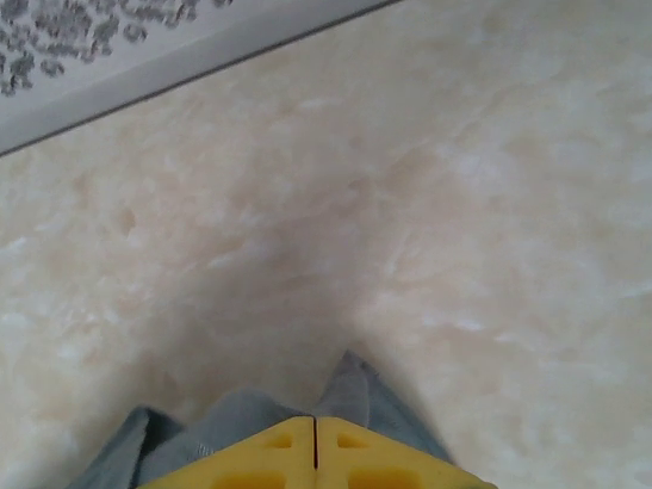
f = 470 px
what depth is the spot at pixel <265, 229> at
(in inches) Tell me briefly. The spot at pixel <265, 229> is at a depth of 11.7 inches.
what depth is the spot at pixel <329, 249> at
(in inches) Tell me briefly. The spot at pixel <329, 249> is at a depth of 11.3 inches.
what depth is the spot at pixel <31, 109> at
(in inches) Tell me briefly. The spot at pixel <31, 109> is at a depth of 12.7 inches.
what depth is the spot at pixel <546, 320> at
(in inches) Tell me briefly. The spot at pixel <546, 320> is at a depth of 10.3 inches.
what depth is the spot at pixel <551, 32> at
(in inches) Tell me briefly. The spot at pixel <551, 32> is at a depth of 11.8 inches.
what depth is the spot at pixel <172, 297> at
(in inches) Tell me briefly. The spot at pixel <172, 297> is at a depth of 11.6 inches.
